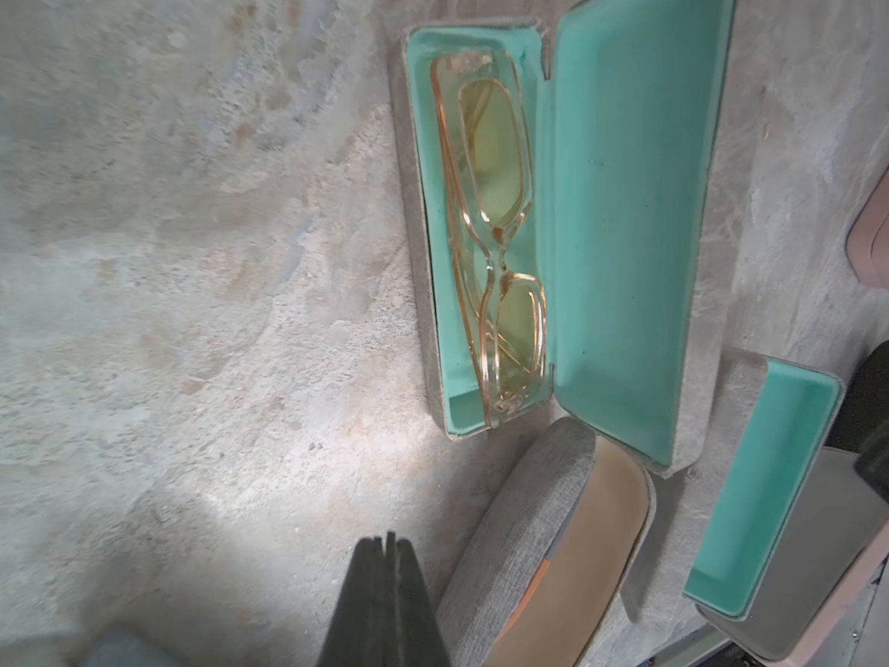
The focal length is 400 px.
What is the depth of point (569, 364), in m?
0.20
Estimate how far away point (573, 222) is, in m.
0.18
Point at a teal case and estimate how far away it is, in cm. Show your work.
Location: (800, 396)
Edges: (719, 612), (808, 369)
Span in the image = √((808 − 719)² + (612 − 369)²) = 259 px
Real span ≈ 16.0 cm
Distance from the camera = focal length × real span ÷ span in the image = 400 × 16.0 ÷ 259 = 24.7 cm
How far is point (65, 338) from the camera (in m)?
0.14
